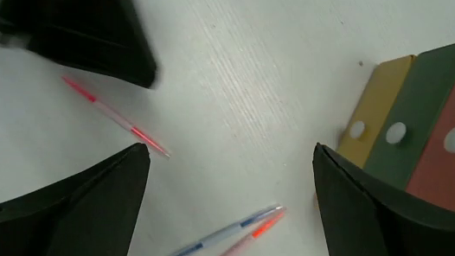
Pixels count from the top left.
In relation to the pink pen near (109, 112), is the yellow drawer near (387, 77) right or left in the image? right
Horizontally, relative to the pink pen near (109, 112), is the blue pen near (213, 239) left or right in the picture? right
Which direction on screen, down or up, brings the blue pen near (213, 239) to the pink pen near (109, 112)? up
quick one: in the image, would the blue pen near (213, 239) go down or up to get to the yellow drawer near (387, 77)? up
In the direction the gripper is pointing, would moving 10 centimeters take the fingertips beyond the yellow drawer near (387, 77)? Return a boolean. false
